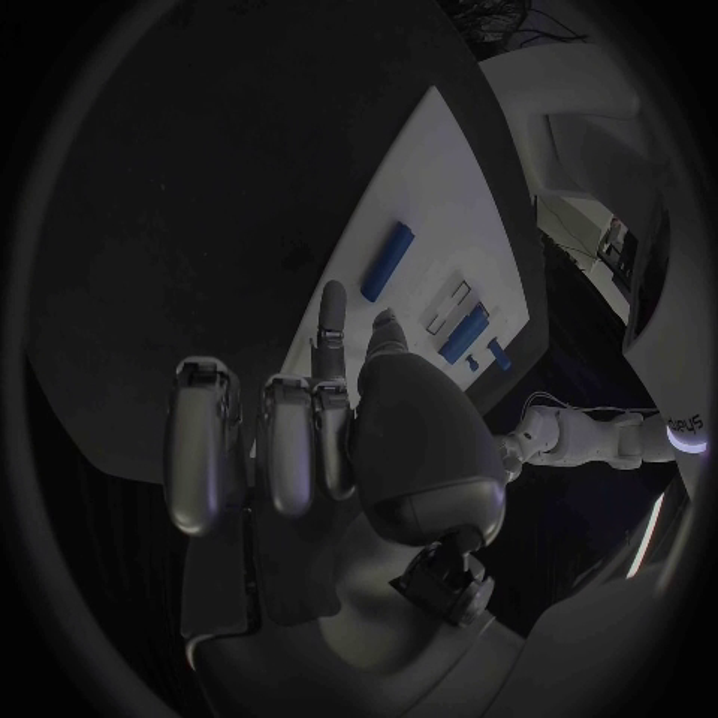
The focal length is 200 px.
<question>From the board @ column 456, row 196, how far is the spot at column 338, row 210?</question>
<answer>Approx. 9.5 centimetres.</answer>
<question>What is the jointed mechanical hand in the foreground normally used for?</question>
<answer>Grasping and handling objects</answer>
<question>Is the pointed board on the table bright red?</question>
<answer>No, it's white or pale grey</answer>
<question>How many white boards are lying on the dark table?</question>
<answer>One</answer>
